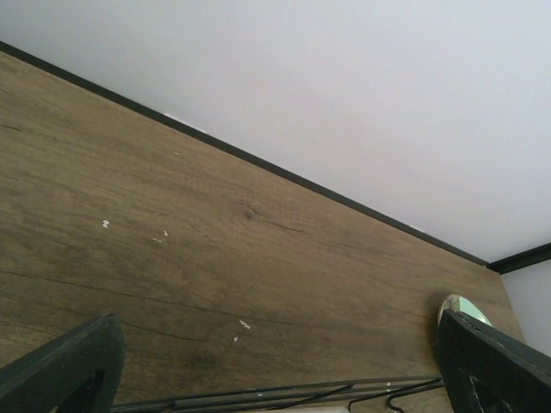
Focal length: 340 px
How far does the camera sit from the spot at 113,50? Roughly is fine. Tell me briefly.
Roughly 40 centimetres from the viewpoint.

How far does the camera sit from the spot at 439,61? Roughly is fine. Tell me briefly.
Roughly 41 centimetres from the viewpoint.

How far does the camera sit from the spot at 116,355? Roughly is fine. Tell me briefly.
Roughly 9 centimetres from the viewpoint.

